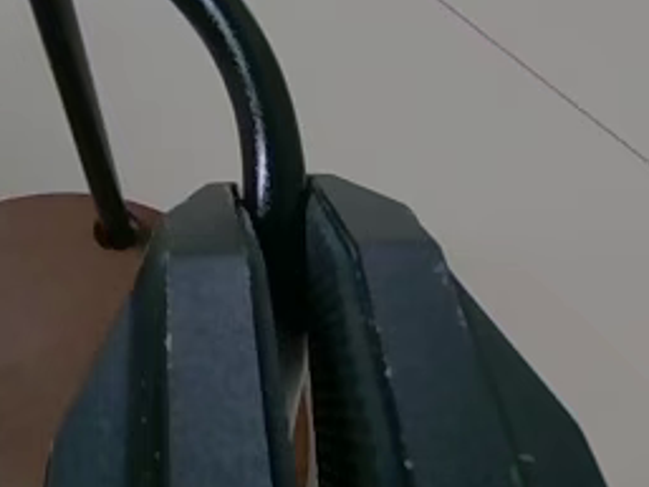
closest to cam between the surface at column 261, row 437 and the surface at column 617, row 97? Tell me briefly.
The surface at column 261, row 437 is in front.
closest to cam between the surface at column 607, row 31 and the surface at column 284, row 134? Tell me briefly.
The surface at column 284, row 134 is in front.
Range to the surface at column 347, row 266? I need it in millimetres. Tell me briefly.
Maybe 79 mm.
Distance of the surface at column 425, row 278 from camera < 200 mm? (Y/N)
Y
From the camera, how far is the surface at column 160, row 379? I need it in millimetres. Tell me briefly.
Its depth is about 66 mm.
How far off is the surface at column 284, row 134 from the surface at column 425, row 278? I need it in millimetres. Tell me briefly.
approx 23 mm
